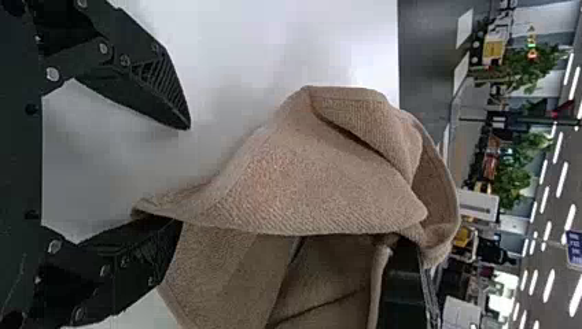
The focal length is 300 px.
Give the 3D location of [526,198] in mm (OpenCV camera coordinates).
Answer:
(8952, 1331, 11196)

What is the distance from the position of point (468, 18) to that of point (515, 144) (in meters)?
6.12

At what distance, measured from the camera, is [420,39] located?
3.59m

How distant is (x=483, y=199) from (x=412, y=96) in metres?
4.43

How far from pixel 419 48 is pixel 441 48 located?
134.5cm

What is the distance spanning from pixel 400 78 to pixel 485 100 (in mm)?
7129

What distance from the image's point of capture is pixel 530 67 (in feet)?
23.16

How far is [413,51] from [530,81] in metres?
5.76

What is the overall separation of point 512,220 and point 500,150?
10.291 feet

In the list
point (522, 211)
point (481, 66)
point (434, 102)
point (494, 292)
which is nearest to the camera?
point (434, 102)

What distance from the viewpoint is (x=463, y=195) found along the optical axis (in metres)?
6.93

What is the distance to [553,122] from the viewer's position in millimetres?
5134

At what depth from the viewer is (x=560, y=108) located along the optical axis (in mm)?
5097

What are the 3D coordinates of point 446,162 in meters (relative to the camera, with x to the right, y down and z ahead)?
(3.205, -0.016, 6.095)

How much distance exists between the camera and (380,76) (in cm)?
48.9

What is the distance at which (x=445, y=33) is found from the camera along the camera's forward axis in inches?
185.77

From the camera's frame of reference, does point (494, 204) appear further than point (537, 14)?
No

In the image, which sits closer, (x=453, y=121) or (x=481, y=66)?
(x=453, y=121)

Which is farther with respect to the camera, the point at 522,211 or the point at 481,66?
the point at 522,211

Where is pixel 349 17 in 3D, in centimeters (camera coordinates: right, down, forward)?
(7.9, -19.8, 40.1)

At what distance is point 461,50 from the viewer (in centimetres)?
622.0

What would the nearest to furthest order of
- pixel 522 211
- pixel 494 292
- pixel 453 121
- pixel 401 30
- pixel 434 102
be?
1. pixel 401 30
2. pixel 434 102
3. pixel 453 121
4. pixel 494 292
5. pixel 522 211

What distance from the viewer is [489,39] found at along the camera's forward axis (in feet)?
23.04
